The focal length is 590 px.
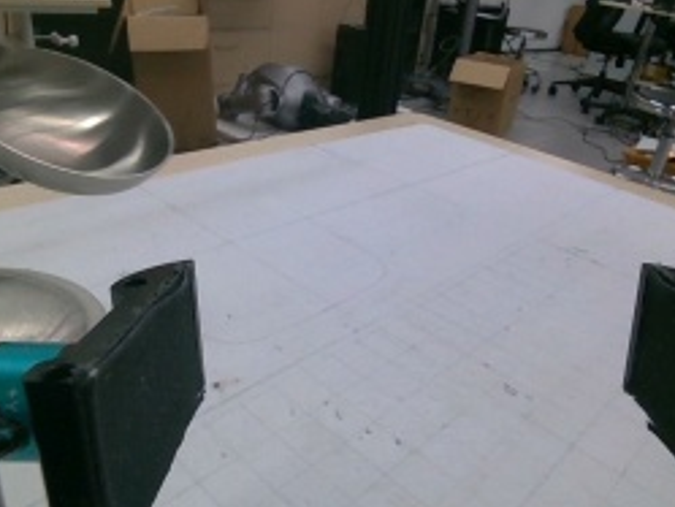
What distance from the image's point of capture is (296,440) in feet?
0.837

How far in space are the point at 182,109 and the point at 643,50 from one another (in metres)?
2.942

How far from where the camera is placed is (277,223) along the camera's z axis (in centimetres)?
44.5

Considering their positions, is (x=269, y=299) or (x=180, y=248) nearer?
(x=269, y=299)

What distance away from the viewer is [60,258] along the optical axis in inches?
14.59

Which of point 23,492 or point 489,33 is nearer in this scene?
point 23,492

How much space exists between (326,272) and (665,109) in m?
2.020

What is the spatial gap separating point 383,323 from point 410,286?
0.051 m

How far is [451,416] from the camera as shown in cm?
27.7

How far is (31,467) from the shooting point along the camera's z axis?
230mm

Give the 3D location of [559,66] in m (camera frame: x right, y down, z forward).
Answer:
(1.569, -1.318, 4.112)

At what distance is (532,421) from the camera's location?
0.278 m

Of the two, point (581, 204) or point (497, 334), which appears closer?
point (497, 334)

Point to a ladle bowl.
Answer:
(55,117)

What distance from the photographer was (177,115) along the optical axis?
2.321 m

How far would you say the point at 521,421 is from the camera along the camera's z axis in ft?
0.912

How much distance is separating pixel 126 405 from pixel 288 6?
3235 mm

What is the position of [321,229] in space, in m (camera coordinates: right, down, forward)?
(-0.012, -0.018, 0.443)
